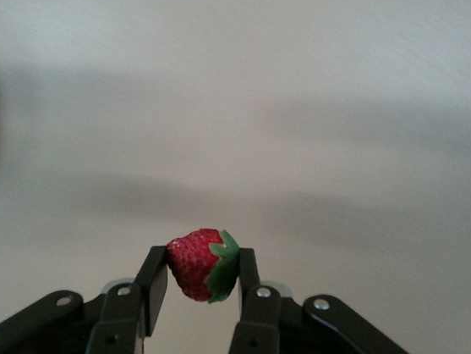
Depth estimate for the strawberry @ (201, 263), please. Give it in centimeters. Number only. 14.1
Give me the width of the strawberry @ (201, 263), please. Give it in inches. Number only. 1.2
